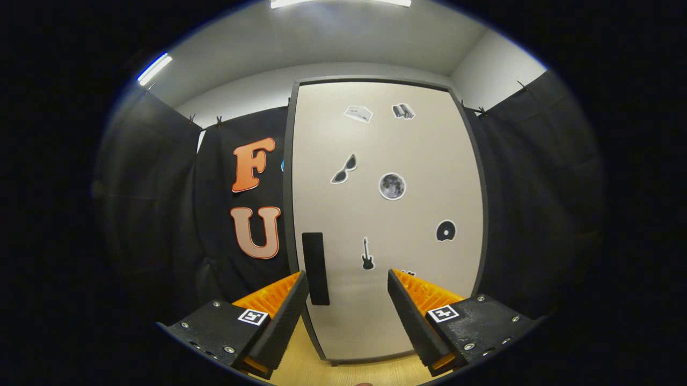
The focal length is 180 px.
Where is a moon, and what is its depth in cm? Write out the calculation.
Pixel: (392, 186)
Opposite edges: (378, 186), (406, 186)
Span in the image = 406 - 378 = 28 px
True span ~ 4.7 cm
Distance from the camera = focal length * true span / span in the image = 180 * 4.7 / 28 = 30.2 cm
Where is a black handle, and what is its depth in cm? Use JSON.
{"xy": [315, 268], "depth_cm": 27.4}
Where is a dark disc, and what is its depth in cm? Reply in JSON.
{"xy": [445, 231], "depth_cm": 26.5}
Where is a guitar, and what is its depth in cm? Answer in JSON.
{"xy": [365, 256], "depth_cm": 27.0}
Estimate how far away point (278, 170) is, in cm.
78.4
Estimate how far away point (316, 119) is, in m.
0.293
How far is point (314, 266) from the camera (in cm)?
27.4
